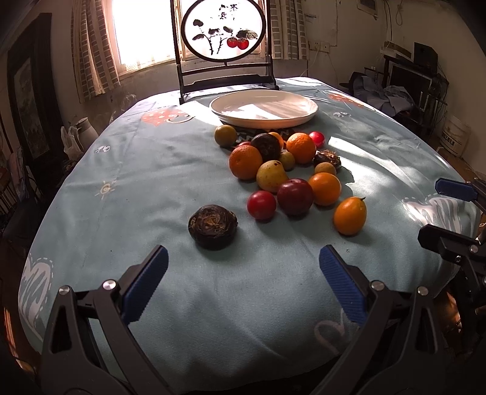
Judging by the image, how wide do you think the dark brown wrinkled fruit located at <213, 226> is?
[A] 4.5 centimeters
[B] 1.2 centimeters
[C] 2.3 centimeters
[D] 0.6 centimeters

A

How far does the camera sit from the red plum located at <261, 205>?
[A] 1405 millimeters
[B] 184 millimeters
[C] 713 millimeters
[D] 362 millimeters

B

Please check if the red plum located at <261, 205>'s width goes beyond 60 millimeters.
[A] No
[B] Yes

A

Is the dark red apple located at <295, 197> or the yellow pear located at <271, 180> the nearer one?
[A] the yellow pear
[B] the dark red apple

B

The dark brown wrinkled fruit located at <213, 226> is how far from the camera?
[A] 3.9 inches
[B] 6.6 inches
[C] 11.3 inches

B

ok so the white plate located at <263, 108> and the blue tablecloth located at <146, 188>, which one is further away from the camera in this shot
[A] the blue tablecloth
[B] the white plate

B

